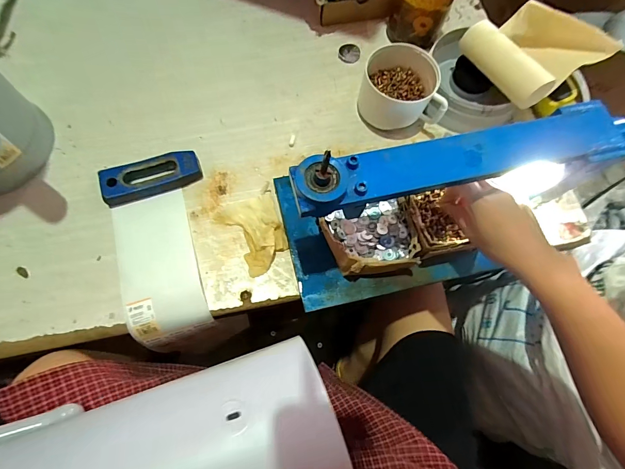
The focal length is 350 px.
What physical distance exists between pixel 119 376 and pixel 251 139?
38.6 cm

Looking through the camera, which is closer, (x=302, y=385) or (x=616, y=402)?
(x=302, y=385)

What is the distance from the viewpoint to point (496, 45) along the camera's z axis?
525 millimetres

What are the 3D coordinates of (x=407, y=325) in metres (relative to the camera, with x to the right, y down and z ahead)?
(0.175, 0.169, 0.667)

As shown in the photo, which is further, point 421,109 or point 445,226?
point 421,109

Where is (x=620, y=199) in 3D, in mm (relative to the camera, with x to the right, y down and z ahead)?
(890, -103, 1079)

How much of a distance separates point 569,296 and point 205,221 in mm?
443

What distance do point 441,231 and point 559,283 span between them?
5.73 inches

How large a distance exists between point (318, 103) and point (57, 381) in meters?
0.532

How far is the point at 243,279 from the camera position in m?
0.482

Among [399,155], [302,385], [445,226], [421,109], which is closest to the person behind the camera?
[302,385]

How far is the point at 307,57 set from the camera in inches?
24.37

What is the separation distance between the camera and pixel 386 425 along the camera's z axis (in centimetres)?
51.8

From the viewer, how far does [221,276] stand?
48.3 centimetres

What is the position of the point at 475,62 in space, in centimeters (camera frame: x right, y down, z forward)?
(24.8, -26.4, 55.5)

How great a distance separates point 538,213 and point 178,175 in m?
0.548

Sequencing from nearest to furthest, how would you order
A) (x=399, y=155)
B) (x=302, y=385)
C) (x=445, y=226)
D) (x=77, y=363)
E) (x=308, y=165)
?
(x=302, y=385), (x=308, y=165), (x=399, y=155), (x=77, y=363), (x=445, y=226)

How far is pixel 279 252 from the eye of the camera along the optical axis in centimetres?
49.8

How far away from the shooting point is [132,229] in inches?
19.48

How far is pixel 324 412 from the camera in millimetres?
268

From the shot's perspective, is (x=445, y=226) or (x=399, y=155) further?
(x=445, y=226)

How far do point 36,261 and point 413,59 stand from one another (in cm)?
64.8

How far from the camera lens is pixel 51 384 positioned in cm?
37.2
